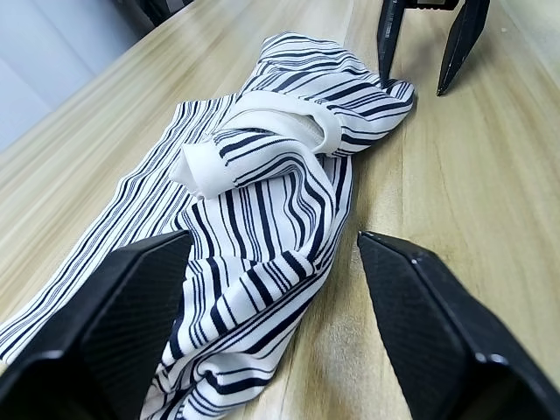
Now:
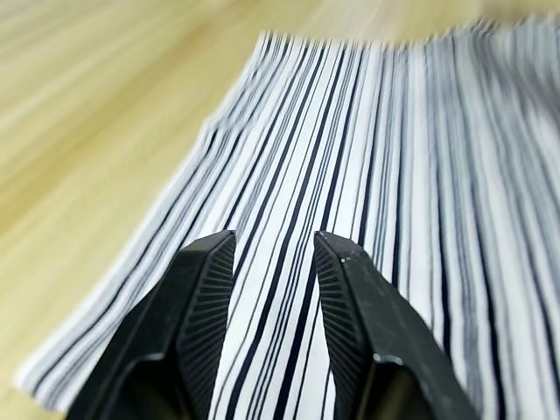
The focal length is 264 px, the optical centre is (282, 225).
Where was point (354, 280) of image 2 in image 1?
on the gripper
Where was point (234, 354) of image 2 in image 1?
hidden
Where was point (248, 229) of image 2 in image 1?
hidden
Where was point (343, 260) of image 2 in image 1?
on the gripper
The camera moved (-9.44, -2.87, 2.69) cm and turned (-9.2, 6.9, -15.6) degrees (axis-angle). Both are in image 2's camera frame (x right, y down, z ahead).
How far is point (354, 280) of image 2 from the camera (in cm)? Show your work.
Same point in image 1: it moves with the camera, so can't triangulate
Depth by eye ≈ 6.4 cm
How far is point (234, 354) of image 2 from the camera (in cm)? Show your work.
Same point in image 1: hidden, so can't triangulate
Depth by eye ≈ 13.5 cm
